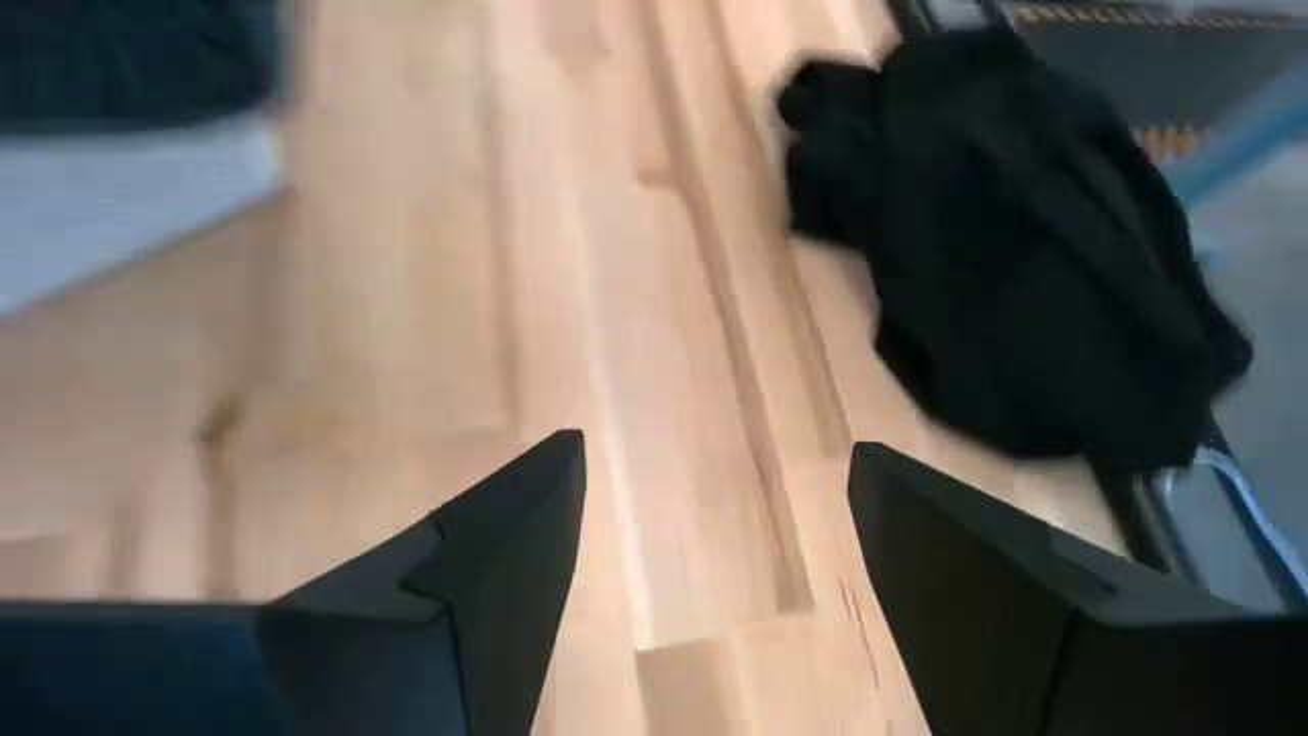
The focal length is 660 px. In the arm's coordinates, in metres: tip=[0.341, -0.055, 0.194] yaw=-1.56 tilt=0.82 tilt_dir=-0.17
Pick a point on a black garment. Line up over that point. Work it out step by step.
Black garment: pixel (1073, 295)
Spot straight below the gripper: (595, 610)
Error right in the picture ≈ 0.239 m
Error up in the picture ≈ 0.153 m
Picture right, in the arm's axes = (cos(yaw), sin(yaw)) = (cos(-1.56), sin(-1.56)) = (0.011, -1.000)
Picture up, in the arm's axes = (-sin(yaw), cos(yaw)) = (1.000, 0.011)
Move = error right × picture right + error up × picture up = 0.239 × (0.011, -1.000) + 0.153 × (1.000, 0.011) = (0.156, -0.237) m
Goal = tip + move = (0.341, -0.055) + (0.156, -0.237) = (0.497, -0.292) m
Length of the move = √(0.156² + (-0.237)²) = 0.284 m
Lined up before the move (within 0.02 m)? 0.284 ≥ 0.02, so no
